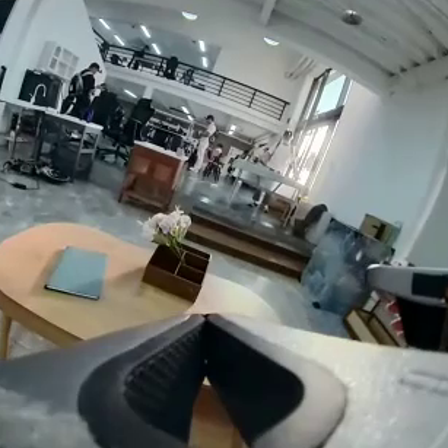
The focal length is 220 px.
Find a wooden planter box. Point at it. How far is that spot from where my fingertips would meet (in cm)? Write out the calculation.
Where the fingertips would meet: pixel (215, 304), depth ≈ 11.0 cm
Wooden planter box: pixel (165, 273), depth ≈ 67.5 cm
Ahead = object depth − fingertip depth = 67.5 − 11.0 = 56.5 cm
Right of the fingertips ≈ -11.7 cm
Down from the fingertips ≈ 16.9 cm
Distance = √(ahead² + right² + down²) = √(56.5² + (-11.7)² + 16.9²) = 60.1 cm
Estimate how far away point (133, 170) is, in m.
2.481
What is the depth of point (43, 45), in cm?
291.1
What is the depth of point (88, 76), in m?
3.680
